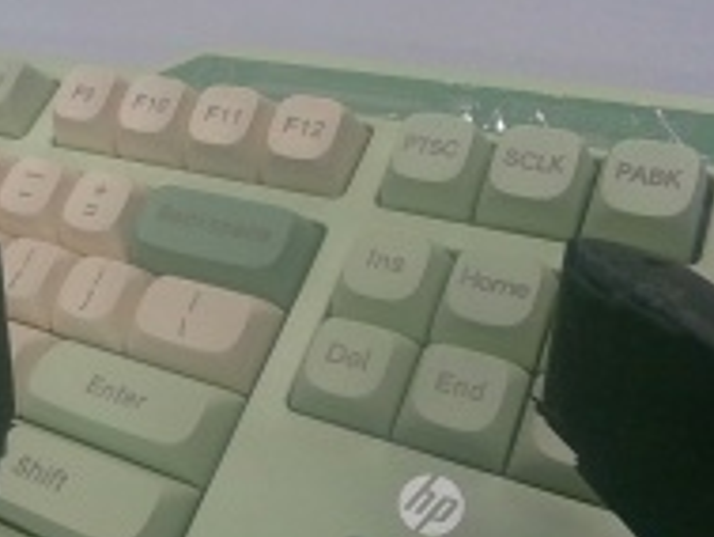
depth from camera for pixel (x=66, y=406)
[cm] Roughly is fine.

14 centimetres

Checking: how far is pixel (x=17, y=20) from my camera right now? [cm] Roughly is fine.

28 centimetres

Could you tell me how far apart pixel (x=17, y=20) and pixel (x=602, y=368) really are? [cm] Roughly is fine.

26 centimetres

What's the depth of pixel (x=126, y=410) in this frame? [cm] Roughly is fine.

14 centimetres

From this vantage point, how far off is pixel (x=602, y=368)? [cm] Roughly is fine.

9 centimetres

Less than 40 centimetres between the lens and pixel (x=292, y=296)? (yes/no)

yes

